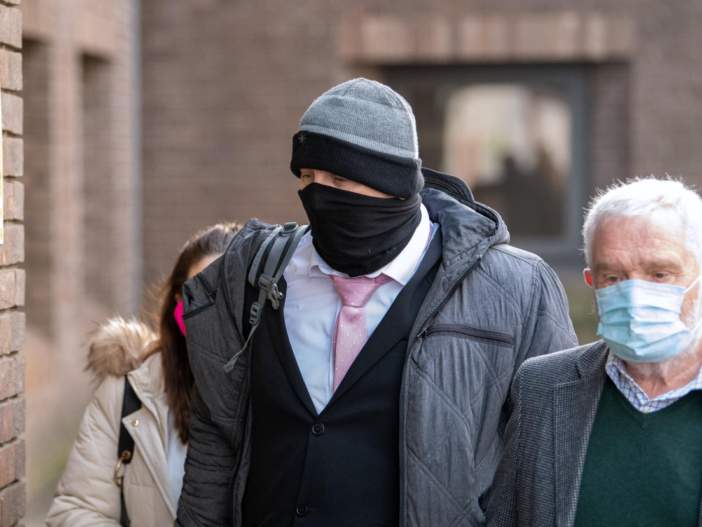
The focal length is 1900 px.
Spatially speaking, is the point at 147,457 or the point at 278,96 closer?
the point at 147,457

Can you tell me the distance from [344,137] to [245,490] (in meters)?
1.01

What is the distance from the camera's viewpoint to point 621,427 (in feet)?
12.6

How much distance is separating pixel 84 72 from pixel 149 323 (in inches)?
183

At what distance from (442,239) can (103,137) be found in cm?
903

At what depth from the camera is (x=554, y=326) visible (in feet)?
15.4

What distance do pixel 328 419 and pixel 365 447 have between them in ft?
0.38

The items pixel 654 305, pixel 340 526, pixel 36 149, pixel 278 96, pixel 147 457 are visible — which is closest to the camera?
pixel 654 305

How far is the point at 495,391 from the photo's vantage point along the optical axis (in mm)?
4562

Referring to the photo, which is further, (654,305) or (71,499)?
(71,499)

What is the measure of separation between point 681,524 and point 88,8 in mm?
9709

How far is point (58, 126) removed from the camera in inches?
478

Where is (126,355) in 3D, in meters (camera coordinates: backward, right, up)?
(-5.81, -0.69, -0.28)

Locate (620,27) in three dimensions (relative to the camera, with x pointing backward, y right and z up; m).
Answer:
(-13.79, 1.95, 1.71)

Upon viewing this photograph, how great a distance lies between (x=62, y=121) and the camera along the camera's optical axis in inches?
483

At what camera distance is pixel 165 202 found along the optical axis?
14.6 m

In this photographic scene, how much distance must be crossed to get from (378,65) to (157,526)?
919cm

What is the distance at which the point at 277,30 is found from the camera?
14.2 meters

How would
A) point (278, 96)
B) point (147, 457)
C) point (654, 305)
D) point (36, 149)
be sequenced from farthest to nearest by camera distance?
point (278, 96) > point (36, 149) > point (147, 457) > point (654, 305)

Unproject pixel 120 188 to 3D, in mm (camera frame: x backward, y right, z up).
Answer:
(-13919, -1687, 547)

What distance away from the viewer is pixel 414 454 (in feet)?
14.5

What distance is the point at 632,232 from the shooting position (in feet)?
12.3

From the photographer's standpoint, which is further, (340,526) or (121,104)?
(121,104)
